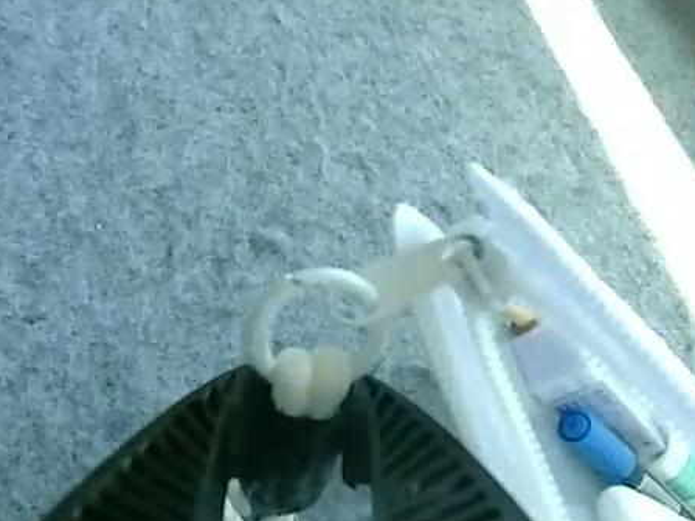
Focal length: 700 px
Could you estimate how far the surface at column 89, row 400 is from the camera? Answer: Roughly 19.9 cm
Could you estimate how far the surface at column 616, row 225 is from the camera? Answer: Roughly 31.3 cm
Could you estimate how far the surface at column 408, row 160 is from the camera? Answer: Roughly 28.3 cm
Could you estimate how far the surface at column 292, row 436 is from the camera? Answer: Roughly 11.8 cm
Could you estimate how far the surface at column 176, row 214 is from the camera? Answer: Roughly 23.4 cm
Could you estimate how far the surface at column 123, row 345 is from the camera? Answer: Roughly 20.9 cm
